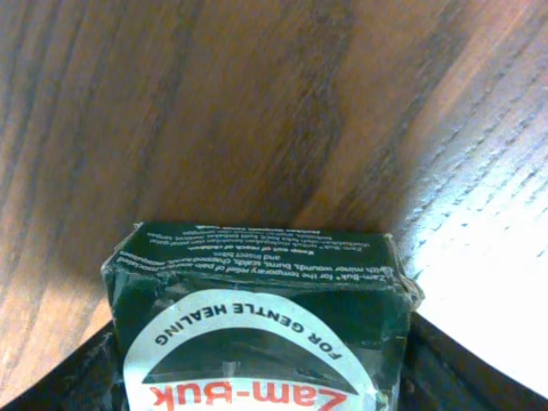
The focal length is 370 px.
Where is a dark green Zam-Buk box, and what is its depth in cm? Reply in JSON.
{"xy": [262, 308], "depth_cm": 7.1}
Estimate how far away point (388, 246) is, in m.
0.08
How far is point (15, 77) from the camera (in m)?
0.09
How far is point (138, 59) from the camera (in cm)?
8.4
